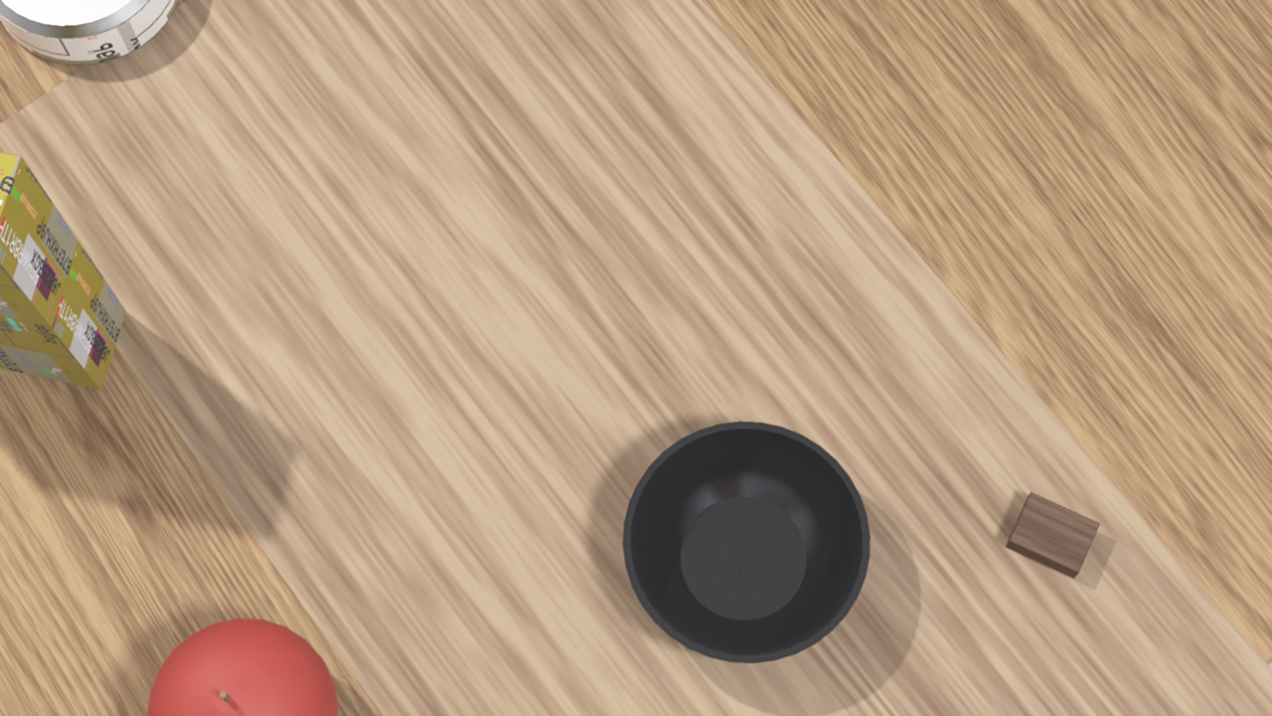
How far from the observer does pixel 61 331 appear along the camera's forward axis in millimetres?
884

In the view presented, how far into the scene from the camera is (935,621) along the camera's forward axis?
91.9 cm

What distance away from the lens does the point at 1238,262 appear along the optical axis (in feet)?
3.171

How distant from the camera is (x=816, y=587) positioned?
91.5 centimetres

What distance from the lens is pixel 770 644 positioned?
89.9 cm

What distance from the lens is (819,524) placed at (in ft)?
3.023

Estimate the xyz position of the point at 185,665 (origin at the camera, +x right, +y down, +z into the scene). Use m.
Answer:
(-0.170, 0.116, 0.854)

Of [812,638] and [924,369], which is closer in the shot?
[812,638]

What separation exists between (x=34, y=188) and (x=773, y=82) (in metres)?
0.333

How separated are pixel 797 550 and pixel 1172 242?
0.212 meters

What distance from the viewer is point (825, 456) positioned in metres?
0.904

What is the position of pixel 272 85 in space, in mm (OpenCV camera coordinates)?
(-159, -120, 994)

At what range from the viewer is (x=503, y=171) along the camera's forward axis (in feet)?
3.216

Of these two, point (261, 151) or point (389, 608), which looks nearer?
point (389, 608)

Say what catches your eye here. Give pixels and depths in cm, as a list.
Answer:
- bowl (746,542): 92.5 cm

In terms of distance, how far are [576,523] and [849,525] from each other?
112 millimetres

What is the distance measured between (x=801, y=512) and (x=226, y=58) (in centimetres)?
32.4

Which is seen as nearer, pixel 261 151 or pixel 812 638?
pixel 812 638
